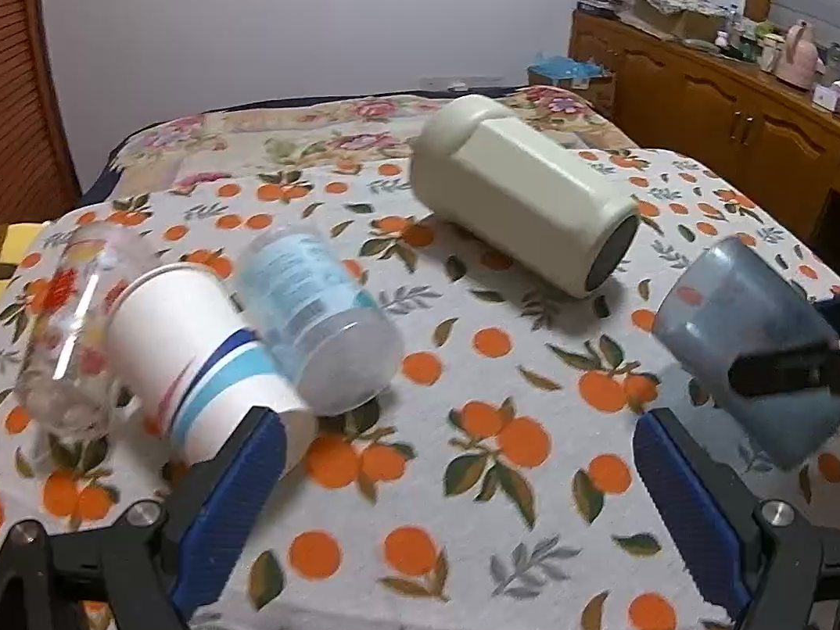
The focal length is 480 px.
Q1. If the wooden sideboard at pixel <741, 107> were nudged away from the picture's centre line, which way would it travel, right or left?
A. left
B. right
A1. B

Q2. Sorting objects by depth in ascending order, with depth measured from the camera, which comes first, the white paper cup at pixel <193, 365> or the cream cup at pixel <522, 193>?
A. the cream cup
B. the white paper cup
A2. B

